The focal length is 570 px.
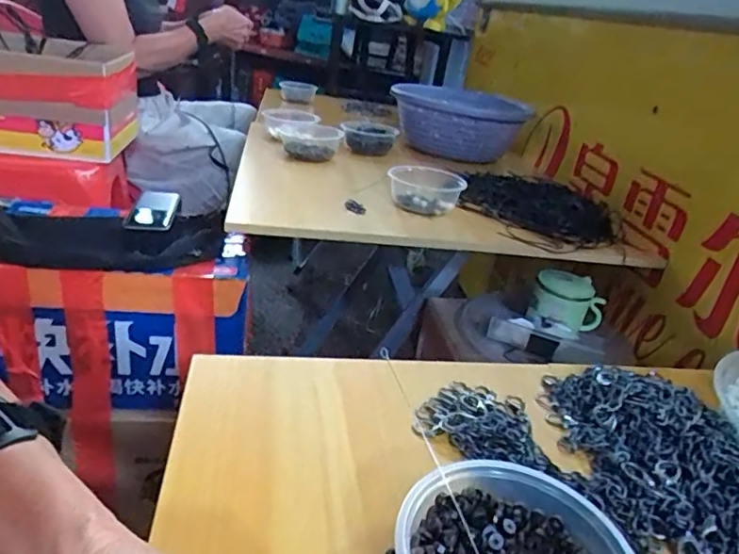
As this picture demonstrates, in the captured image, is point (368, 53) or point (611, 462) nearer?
point (611, 462)

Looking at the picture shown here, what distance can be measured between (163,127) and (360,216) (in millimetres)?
782

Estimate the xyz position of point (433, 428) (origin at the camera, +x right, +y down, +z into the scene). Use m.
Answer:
(0.044, 0.105, 0.397)

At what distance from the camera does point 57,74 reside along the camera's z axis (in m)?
0.945

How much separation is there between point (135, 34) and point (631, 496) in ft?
4.040

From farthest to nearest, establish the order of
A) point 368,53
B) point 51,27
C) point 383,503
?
1. point 368,53
2. point 51,27
3. point 383,503

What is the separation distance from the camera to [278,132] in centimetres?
103.0

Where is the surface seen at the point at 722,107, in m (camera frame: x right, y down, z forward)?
(0.579, -0.277, 0.934)

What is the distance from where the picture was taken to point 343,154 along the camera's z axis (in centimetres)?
99.0

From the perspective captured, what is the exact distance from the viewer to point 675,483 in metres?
0.358

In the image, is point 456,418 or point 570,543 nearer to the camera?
point 570,543

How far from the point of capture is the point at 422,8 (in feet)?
5.576

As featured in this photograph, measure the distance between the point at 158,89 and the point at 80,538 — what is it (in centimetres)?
143.4

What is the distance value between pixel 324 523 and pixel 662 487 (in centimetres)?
21.0

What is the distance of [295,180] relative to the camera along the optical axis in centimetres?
88.7

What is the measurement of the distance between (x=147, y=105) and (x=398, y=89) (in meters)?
0.661

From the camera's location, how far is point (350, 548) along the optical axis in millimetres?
307

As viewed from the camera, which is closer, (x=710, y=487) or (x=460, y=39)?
(x=710, y=487)

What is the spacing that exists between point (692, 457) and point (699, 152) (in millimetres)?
969

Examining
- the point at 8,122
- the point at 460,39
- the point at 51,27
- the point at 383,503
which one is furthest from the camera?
the point at 460,39

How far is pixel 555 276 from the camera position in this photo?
32.68 inches

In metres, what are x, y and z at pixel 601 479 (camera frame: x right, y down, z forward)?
(0.152, 0.132, 0.372)

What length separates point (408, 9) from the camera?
70.37 inches
